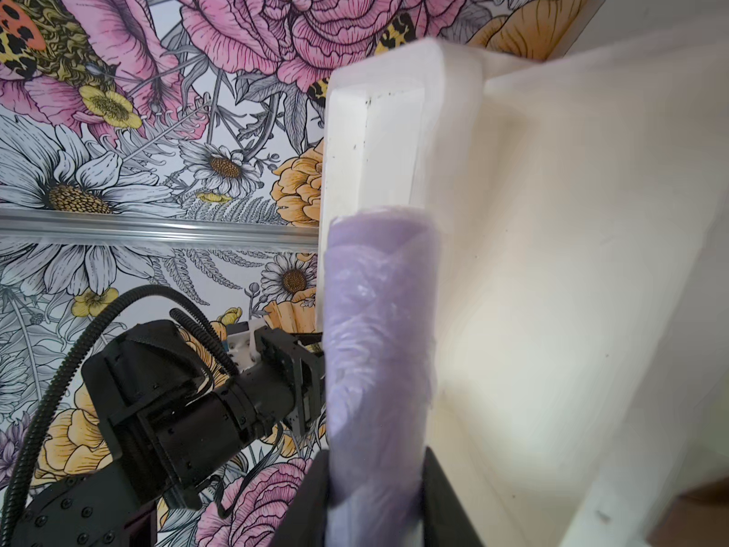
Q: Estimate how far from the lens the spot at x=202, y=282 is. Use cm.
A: 62.8
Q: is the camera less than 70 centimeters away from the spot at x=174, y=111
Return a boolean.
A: True
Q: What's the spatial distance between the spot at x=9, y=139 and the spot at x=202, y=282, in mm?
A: 316
